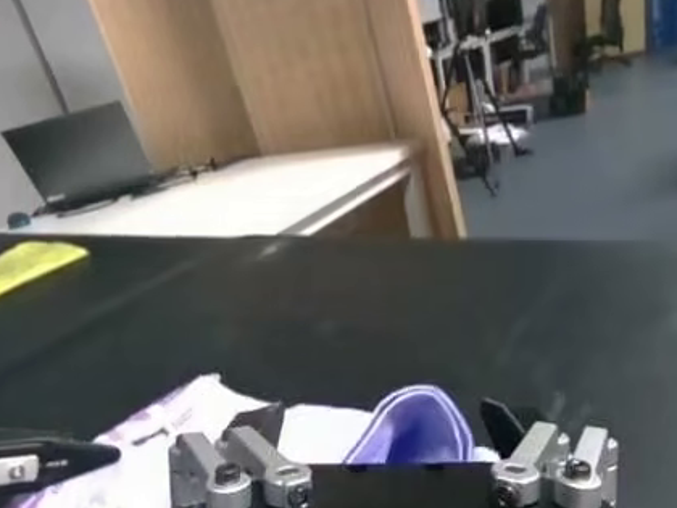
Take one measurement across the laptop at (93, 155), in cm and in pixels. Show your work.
Real span ≈ 34.5 cm
Endpoints: (26, 174), (140, 143)
Span in the image = √((140 - 26)² + (174 - 143)²) = 118 px
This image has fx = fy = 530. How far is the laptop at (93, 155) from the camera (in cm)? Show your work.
Distance = focal length × real span / span in the image = 530 × 34.5 / 118 = 155.0 cm
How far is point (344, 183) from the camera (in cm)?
107.5
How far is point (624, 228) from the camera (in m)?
2.451
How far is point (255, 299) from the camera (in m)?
0.602
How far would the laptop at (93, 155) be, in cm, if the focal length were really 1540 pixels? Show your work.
Distance = focal length × real span / span in the image = 1540 × 34.5 / 118 = 450.3 cm
